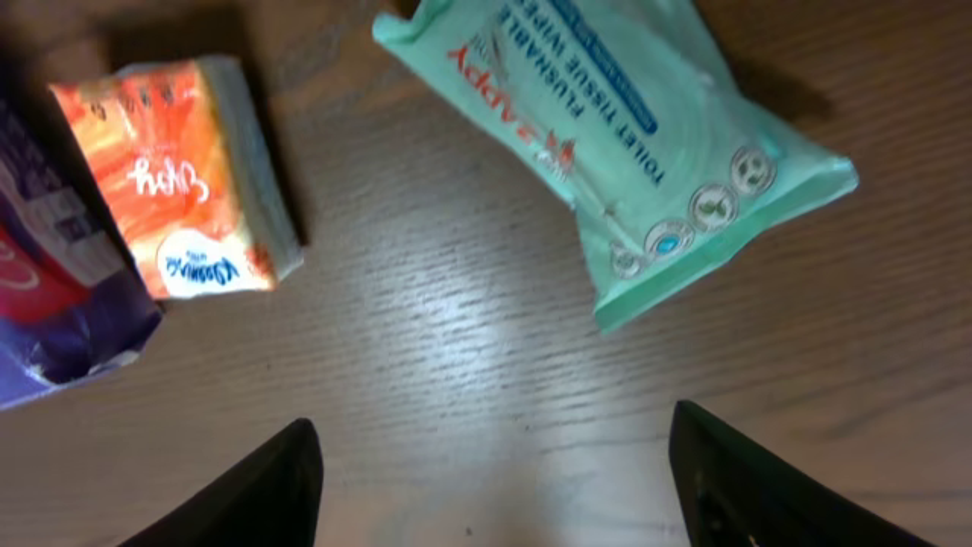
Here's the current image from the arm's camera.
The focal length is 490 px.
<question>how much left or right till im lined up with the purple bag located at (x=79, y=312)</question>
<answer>For the purple bag located at (x=79, y=312): 0.145 m to the left.</answer>
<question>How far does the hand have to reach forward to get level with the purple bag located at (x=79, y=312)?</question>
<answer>The purple bag located at (x=79, y=312): 0.081 m.</answer>
